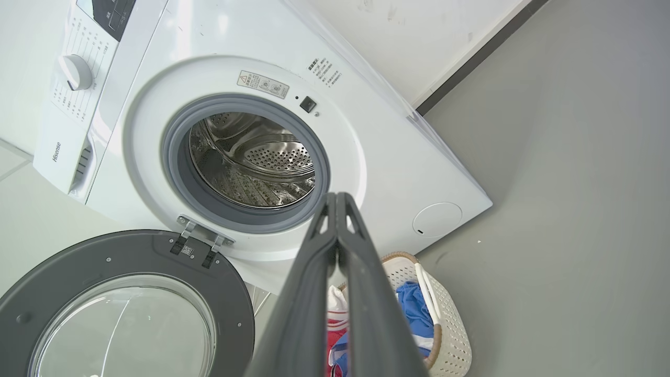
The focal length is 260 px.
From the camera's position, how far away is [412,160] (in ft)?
1.634

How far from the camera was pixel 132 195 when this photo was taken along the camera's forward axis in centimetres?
54.5

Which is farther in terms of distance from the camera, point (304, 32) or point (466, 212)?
point (466, 212)

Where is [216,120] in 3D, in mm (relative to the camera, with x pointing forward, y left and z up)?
(864, 387, 219)

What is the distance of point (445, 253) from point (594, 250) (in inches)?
11.14

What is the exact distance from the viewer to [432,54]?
0.935 meters

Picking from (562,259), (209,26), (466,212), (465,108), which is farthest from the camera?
(465,108)

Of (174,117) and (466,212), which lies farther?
(466,212)

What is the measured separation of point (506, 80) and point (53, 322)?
1234 millimetres

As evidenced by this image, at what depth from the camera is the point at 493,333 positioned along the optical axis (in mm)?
469

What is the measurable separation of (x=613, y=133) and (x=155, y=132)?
88.6 centimetres

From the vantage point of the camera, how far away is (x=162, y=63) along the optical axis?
1.290 feet

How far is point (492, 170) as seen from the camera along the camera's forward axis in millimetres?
662

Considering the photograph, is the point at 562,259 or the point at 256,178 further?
the point at 256,178

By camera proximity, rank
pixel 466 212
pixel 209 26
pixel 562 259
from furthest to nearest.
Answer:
1. pixel 466 212
2. pixel 562 259
3. pixel 209 26

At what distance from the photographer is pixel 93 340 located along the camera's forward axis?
447 mm

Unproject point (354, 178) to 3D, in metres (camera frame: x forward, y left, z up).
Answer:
(0.539, -0.045, 0.016)

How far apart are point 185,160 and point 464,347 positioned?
0.652 m

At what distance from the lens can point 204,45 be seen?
378 mm

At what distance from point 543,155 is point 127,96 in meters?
0.843

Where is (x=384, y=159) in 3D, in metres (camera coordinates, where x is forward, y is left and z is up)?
(0.496, -0.100, 0.050)

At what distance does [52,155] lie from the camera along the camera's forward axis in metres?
0.494

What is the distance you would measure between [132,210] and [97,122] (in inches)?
8.08
